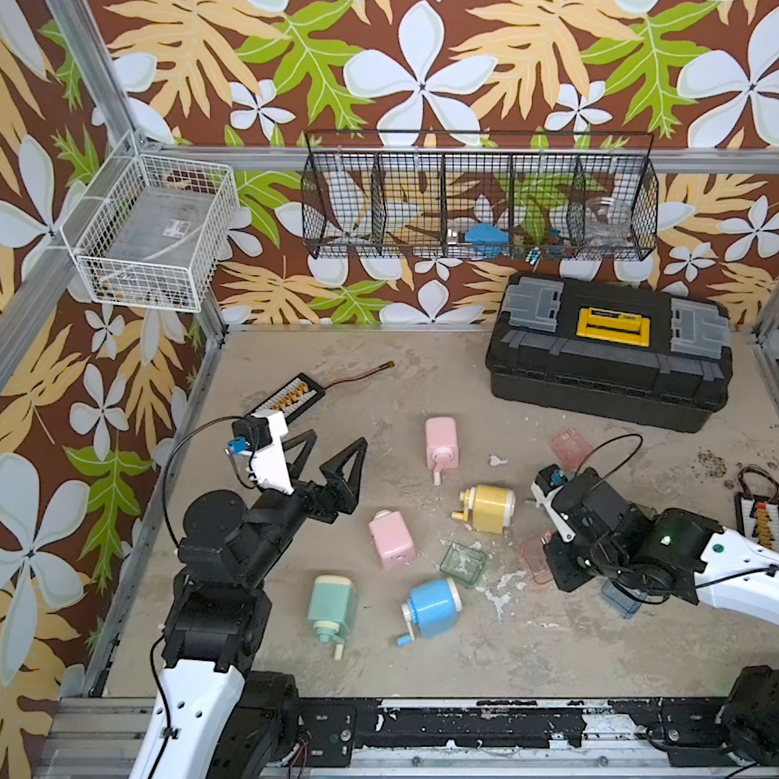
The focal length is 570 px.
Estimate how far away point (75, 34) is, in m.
0.788
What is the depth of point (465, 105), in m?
0.897
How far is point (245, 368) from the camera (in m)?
1.179
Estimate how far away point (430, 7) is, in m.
0.787
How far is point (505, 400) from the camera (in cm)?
110.0
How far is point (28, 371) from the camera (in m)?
0.723
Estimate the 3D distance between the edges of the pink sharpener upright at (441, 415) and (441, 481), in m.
0.114
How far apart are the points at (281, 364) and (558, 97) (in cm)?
72.0
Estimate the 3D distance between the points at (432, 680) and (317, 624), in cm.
18.1
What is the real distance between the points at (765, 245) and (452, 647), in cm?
92.9
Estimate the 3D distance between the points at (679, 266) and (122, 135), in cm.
100.5
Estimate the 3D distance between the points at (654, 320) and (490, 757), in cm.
71.8
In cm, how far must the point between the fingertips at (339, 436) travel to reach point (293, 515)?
12.0
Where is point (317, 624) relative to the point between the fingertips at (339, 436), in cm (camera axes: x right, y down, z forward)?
-4.6, 26.6, 7.5
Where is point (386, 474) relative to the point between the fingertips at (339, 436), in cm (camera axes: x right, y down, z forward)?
2.0, 9.4, 29.9
